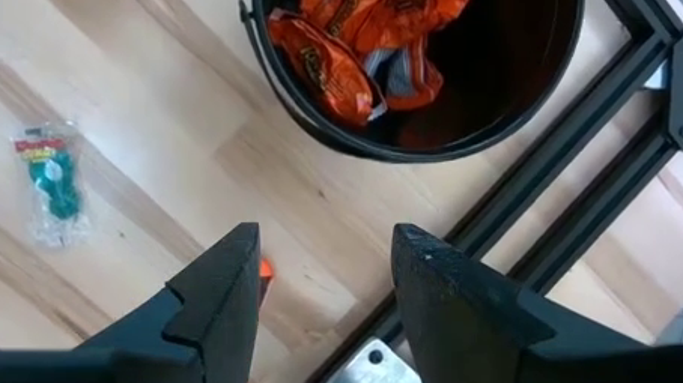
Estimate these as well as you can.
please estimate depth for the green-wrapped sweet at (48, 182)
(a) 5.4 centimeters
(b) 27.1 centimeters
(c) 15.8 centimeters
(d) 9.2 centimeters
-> b
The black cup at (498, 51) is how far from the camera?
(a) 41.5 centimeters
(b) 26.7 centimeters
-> b
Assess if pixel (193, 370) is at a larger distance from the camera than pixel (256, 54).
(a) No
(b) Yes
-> a
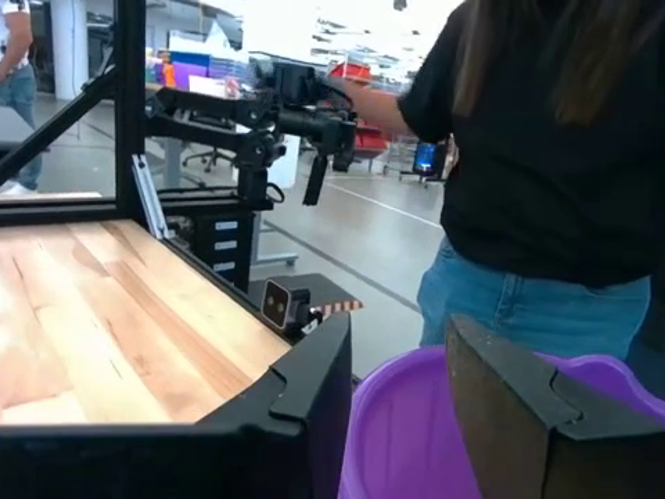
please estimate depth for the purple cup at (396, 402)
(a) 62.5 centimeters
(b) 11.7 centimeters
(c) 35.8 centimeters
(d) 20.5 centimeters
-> d
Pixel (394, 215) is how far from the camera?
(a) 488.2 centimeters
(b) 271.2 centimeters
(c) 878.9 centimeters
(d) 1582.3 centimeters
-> a
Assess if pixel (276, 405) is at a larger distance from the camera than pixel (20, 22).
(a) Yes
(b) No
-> b
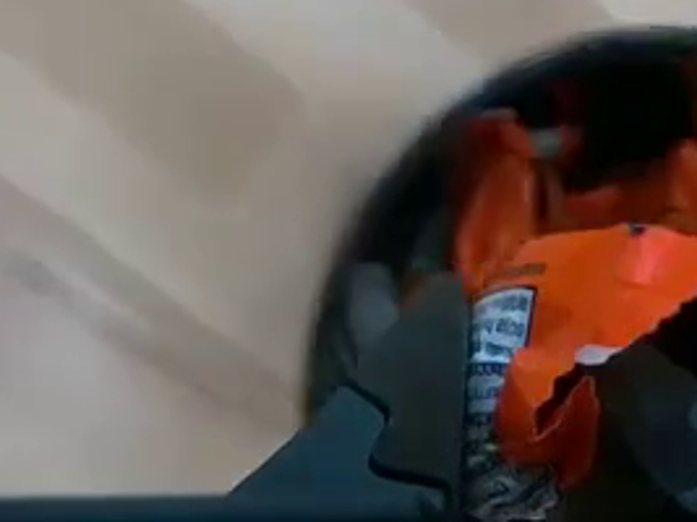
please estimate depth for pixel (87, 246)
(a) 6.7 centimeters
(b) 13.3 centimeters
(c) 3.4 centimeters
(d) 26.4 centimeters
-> d
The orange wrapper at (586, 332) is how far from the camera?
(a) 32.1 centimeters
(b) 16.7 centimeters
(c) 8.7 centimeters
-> c
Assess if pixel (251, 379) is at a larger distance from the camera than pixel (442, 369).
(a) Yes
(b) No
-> a
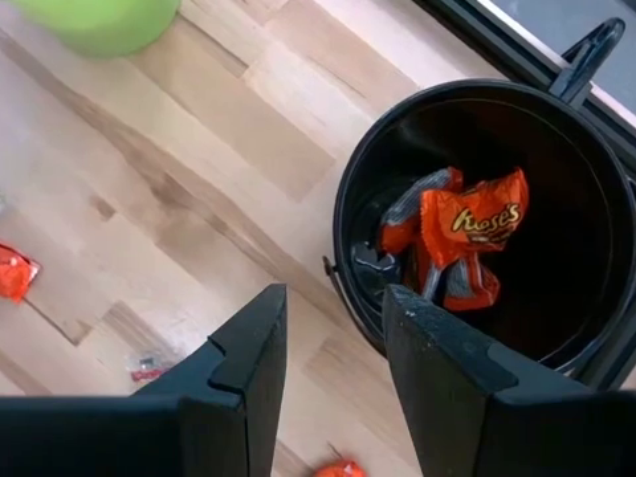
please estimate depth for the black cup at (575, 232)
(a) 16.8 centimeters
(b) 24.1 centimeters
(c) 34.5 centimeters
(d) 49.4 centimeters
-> b
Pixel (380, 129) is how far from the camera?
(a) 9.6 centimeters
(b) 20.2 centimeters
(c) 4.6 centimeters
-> b
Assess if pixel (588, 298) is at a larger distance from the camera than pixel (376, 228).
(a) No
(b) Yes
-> a
